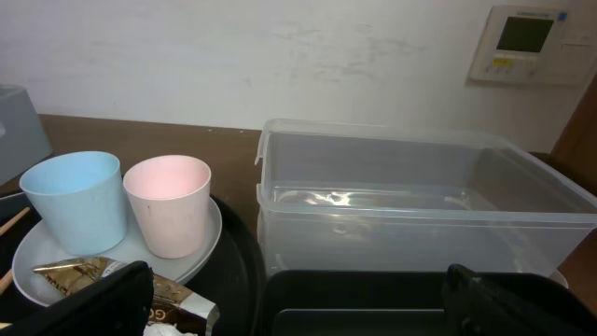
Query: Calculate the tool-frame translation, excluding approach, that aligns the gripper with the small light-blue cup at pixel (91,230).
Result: 19cm left, 10cm down.
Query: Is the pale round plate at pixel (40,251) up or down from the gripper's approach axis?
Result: Down.
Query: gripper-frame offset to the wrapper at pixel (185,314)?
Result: 8cm left, 11cm down, 7cm forward.
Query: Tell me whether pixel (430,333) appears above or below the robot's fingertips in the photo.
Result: Below.
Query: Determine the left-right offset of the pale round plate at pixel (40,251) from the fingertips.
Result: 24cm left.
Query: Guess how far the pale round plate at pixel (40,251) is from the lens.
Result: 28cm.
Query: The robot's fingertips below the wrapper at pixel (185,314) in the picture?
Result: No.
